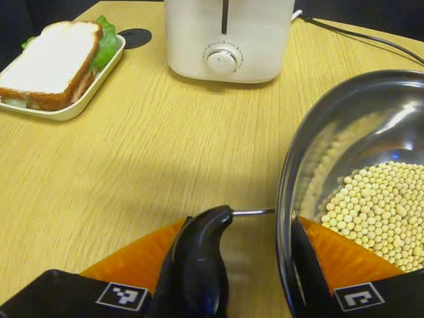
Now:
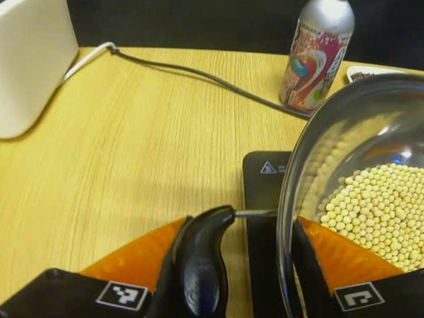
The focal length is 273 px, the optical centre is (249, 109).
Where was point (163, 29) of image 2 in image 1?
[330, 9]
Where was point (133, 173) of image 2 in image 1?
hidden
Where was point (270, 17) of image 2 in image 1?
[420, 13]
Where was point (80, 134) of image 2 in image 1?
hidden
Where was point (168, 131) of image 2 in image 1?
hidden
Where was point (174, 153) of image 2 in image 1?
hidden
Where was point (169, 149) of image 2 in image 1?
hidden
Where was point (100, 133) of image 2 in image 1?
hidden
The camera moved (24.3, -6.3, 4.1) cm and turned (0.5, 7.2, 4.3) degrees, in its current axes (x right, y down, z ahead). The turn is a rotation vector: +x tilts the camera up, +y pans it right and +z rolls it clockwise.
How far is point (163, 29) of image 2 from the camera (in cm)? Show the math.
Same point in image 1: (330, 9)
Lens distortion: too large to triangulate
Depth by eye ≈ 47.5 cm
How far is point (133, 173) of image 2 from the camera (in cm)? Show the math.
Same point in image 1: hidden, so can't triangulate
Depth by eye ≈ 22.8 cm
